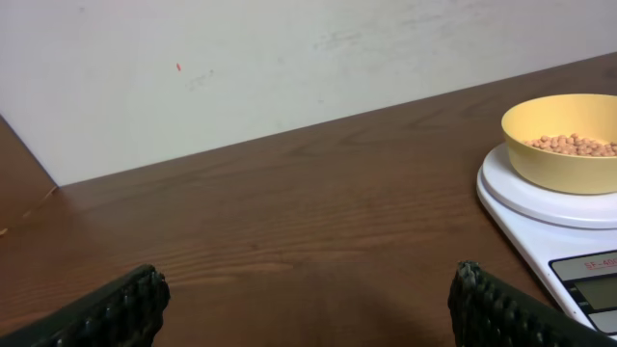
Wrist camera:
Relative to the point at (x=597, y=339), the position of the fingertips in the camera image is higher.
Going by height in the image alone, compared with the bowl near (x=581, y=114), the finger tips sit lower.
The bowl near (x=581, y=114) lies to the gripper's right.
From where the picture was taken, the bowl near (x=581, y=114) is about 30 centimeters away.
